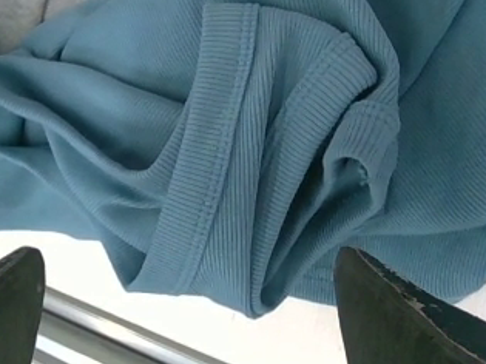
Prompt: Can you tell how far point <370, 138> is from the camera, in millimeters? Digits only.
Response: 186

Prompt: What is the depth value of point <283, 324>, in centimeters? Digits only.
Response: 27.8

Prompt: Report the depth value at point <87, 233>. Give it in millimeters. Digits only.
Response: 289

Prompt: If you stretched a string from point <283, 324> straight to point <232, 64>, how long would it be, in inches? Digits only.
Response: 5.1

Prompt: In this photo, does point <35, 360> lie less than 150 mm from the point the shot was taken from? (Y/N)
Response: N

